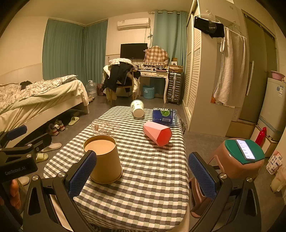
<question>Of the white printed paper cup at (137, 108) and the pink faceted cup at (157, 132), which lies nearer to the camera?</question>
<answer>The pink faceted cup is in front.</answer>
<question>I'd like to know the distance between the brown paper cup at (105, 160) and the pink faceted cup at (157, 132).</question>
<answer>183 millimeters</answer>
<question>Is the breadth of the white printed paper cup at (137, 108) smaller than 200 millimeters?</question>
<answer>Yes</answer>
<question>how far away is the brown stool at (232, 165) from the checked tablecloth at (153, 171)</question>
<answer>My estimate is 376 millimeters.</answer>
